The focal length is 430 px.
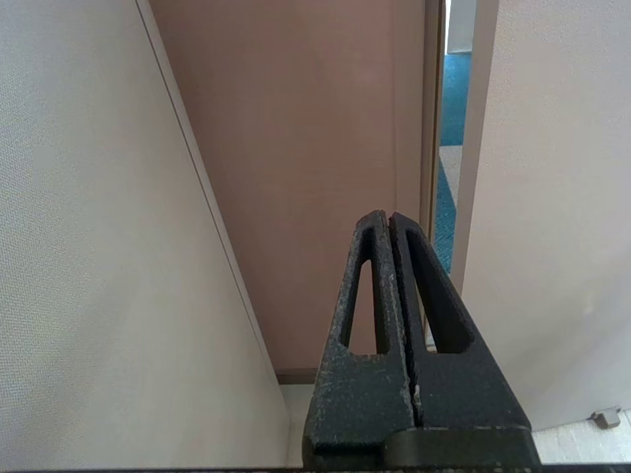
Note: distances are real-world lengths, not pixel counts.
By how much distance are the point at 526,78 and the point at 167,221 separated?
0.393 meters

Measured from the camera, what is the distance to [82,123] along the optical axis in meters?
0.373

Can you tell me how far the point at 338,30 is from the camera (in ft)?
1.685

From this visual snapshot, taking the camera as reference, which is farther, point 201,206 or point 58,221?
point 201,206

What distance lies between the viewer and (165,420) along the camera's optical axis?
0.447m

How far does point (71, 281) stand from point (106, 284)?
0.042 m

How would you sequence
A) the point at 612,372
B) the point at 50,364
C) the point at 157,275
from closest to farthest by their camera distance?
the point at 50,364
the point at 157,275
the point at 612,372

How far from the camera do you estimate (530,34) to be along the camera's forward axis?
33.3cm

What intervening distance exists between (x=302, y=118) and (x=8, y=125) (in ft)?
1.160

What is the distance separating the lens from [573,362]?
2.185ft

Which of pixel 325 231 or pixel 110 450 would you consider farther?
pixel 325 231

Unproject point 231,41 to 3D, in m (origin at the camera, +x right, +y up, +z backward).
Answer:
(-0.102, 0.235, -0.530)

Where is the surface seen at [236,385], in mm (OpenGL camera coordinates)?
(-118, -221, -652)

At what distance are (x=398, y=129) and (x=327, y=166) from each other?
0.116 m

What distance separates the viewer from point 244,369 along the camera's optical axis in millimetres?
693

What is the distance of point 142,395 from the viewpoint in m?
0.413

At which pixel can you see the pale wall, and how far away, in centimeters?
[46,249], 31.8 centimeters

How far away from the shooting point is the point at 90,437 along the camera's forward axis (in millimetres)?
339
